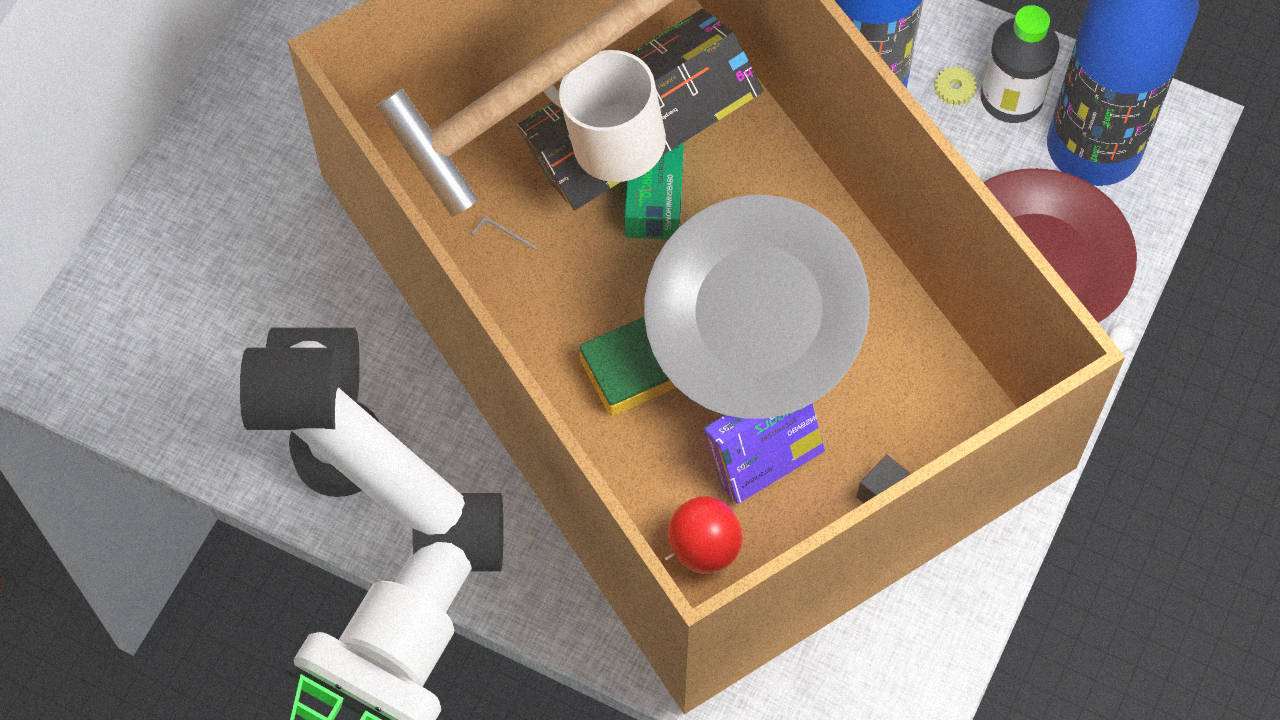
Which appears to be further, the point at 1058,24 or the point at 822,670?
the point at 1058,24

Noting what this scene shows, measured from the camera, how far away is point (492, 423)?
1941 millimetres

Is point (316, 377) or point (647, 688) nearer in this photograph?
point (316, 377)

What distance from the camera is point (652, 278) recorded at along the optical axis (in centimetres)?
190.7

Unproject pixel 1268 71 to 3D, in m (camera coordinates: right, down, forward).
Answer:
(0.810, -0.372, 2.933)

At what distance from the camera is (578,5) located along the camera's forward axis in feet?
6.769

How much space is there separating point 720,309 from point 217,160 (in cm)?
50.1

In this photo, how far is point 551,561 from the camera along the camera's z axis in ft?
6.252

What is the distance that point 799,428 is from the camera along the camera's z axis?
1.902 meters

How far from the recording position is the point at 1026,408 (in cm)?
172.4

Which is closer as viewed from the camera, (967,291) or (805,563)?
(805,563)

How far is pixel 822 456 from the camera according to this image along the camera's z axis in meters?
1.943

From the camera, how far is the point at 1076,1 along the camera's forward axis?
9.777ft

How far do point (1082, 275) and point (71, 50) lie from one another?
0.891m

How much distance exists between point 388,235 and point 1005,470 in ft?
1.801

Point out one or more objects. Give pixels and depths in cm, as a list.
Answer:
- bottle (1020, 66): 200.9 cm
- box (762, 449): 189.2 cm

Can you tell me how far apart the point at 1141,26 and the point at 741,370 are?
0.429 metres

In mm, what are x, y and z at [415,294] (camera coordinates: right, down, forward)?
(-192, -56, 1950)
